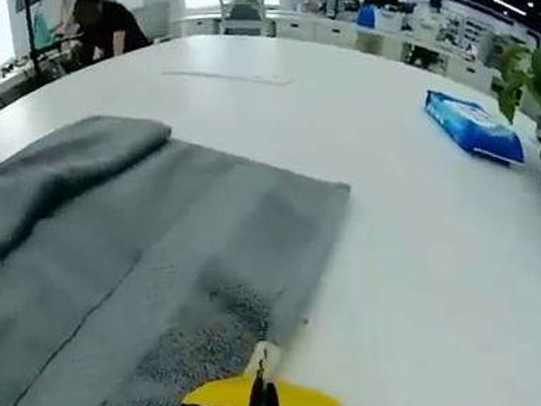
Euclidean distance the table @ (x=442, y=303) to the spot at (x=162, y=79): 55cm.
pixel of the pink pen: Not in this picture.
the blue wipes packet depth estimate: 31cm.
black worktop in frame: False.
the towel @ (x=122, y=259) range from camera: 15cm.
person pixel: (x=108, y=24)
